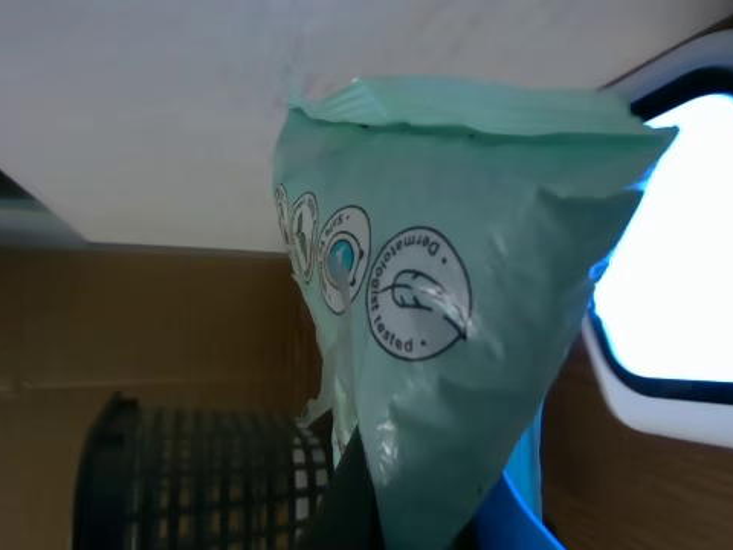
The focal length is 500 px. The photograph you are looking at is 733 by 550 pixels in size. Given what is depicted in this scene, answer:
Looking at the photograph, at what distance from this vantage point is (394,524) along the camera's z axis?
64 millimetres

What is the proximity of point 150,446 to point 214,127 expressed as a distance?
0.350 metres

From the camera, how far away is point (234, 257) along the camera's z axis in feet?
2.976

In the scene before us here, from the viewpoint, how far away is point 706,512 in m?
0.188

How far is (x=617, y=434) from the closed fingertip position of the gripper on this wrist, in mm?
185

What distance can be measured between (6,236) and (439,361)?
91.5 centimetres

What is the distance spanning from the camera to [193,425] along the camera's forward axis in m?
0.582

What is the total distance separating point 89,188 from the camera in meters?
0.474

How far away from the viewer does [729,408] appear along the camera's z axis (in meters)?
0.119

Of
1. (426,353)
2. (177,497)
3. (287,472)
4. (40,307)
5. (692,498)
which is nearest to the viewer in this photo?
(426,353)

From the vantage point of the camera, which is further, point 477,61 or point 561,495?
point 561,495

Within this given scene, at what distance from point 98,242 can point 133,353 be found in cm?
18.7

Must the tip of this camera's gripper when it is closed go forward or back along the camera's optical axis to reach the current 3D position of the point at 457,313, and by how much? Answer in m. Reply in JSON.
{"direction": "back", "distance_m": 0.029}

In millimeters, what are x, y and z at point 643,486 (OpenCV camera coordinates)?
(127, 97, 217)

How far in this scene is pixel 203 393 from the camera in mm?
858

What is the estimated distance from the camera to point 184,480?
1.618ft

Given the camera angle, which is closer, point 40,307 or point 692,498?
point 692,498

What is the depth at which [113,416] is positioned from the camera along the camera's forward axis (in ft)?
1.809

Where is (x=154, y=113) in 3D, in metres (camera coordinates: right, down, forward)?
(-0.120, -0.092, 0.292)

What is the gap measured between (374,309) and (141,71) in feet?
0.742

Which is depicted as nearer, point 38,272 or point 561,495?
point 561,495

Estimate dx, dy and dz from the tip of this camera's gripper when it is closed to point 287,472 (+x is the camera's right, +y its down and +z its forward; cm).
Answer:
(-9.0, 17.5, 43.9)

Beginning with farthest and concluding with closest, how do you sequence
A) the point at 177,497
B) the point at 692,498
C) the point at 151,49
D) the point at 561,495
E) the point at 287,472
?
the point at 287,472 → the point at 177,497 → the point at 561,495 → the point at 151,49 → the point at 692,498

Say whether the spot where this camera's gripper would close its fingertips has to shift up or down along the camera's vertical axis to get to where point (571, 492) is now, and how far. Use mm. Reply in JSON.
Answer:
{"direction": "down", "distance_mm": 84}

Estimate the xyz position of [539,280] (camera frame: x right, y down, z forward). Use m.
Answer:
(0.023, 0.001, 0.064)

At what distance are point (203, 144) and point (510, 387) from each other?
0.326 meters
